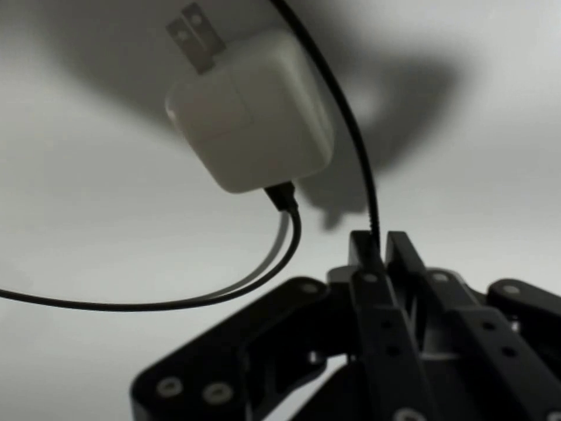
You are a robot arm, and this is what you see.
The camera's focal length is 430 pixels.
Prompt: Identify the one closer to the camera: the point at (x=317, y=216) or the point at (x=254, y=64).
Response: That's the point at (x=254, y=64).

Prompt: How far from the camera would you say the point at (x=419, y=237) is?
Response: Its depth is about 20.0 centimeters.

Prompt: camera to the point at (x=80, y=325) distance pls
Response: Its depth is about 30.2 centimeters.

Prompt: What distance is the point at (x=544, y=312) from the camera at?
Response: Looks like 10.6 centimeters.

Prompt: Could you estimate how far the point at (x=396, y=342) is from the camera?
Response: 9.0 centimeters, roughly.

Prompt: how far apart the point at (x=317, y=216) and the point at (x=80, y=325)
Response: About 20.0 centimeters.

Prompt: So how far away from us is the point at (x=27, y=189) in this picture?
Response: Approximately 21.6 centimeters.

